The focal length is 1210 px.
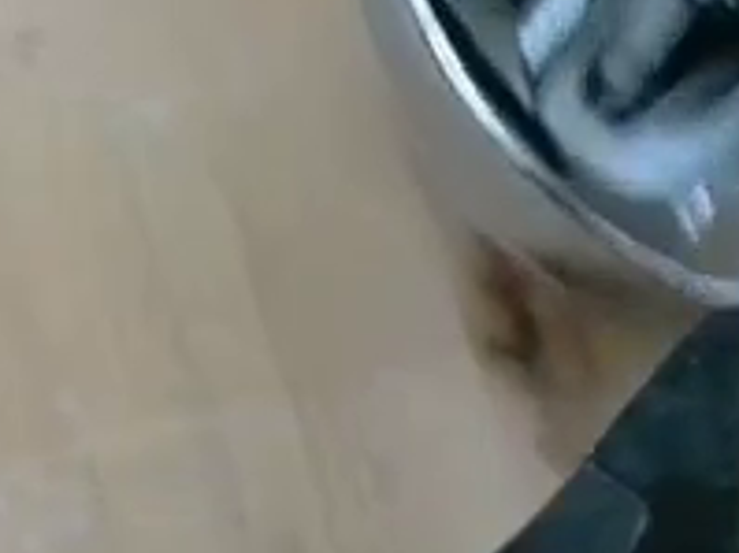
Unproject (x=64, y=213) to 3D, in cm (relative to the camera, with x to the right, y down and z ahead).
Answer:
(-3.3, -0.7, 14.5)

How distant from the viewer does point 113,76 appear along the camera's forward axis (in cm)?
15.1

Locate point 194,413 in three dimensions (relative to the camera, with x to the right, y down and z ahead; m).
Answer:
(-0.017, 0.014, 0.135)

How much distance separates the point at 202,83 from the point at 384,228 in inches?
1.14

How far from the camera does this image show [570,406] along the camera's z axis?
5.09 inches

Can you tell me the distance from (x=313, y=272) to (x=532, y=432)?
0.099 feet

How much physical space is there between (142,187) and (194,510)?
37 millimetres

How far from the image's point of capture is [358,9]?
0.15m

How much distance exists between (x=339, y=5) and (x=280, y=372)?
46 mm

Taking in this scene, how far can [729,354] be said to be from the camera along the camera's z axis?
90mm

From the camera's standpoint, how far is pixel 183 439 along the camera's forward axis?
134 mm

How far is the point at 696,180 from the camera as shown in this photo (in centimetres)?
11.0

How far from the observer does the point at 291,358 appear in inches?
5.34

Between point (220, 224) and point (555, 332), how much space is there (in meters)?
0.04

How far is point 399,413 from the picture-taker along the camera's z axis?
0.433 ft

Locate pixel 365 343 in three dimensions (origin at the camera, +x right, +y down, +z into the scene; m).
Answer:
(0.000, 0.007, 0.135)

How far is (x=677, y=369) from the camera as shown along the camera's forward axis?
0.09 m
